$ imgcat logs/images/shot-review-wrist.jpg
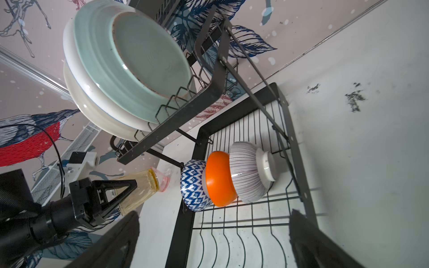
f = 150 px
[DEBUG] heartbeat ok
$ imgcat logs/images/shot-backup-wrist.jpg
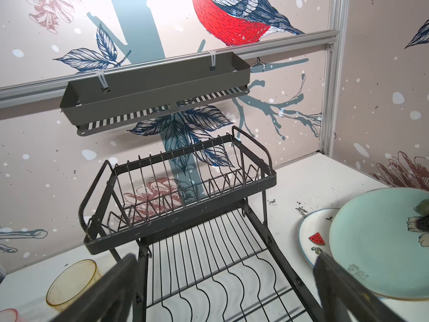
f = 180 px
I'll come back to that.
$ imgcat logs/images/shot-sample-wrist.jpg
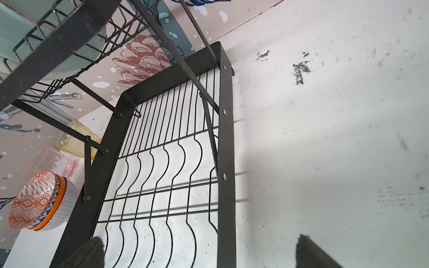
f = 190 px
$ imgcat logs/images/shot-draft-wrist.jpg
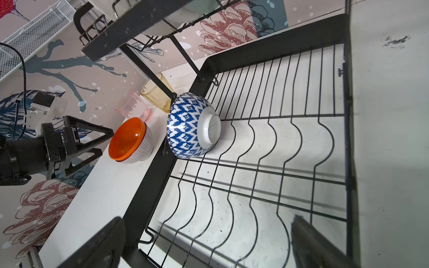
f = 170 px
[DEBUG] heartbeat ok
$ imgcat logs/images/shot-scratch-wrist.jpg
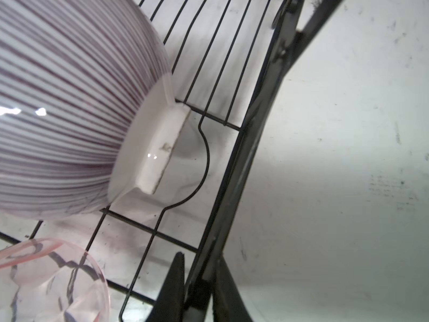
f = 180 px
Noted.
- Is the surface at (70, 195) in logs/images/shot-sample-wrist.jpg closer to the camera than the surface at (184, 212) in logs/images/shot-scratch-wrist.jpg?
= no
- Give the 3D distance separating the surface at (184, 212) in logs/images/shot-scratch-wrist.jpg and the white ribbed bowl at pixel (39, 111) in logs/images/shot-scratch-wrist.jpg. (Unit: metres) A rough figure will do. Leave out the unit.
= 0.11
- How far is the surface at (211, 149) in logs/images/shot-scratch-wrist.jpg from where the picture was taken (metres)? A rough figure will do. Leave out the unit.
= 0.16
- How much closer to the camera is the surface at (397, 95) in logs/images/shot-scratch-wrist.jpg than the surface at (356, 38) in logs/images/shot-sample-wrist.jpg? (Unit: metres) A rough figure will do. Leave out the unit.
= 0.10
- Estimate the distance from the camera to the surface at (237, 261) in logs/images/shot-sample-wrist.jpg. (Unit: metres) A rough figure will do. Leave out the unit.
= 0.23
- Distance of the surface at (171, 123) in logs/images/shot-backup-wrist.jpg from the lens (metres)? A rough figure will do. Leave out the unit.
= 0.58
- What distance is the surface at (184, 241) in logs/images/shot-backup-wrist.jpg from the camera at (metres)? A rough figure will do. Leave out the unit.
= 0.49
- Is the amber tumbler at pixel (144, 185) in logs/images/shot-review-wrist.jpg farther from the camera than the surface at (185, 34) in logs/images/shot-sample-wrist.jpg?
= no
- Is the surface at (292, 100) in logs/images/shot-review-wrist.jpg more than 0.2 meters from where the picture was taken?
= yes
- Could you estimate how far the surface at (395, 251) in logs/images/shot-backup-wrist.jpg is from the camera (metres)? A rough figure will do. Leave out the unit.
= 0.29
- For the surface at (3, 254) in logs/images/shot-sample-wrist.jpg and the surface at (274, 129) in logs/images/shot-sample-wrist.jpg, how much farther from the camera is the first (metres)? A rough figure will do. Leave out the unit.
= 0.24
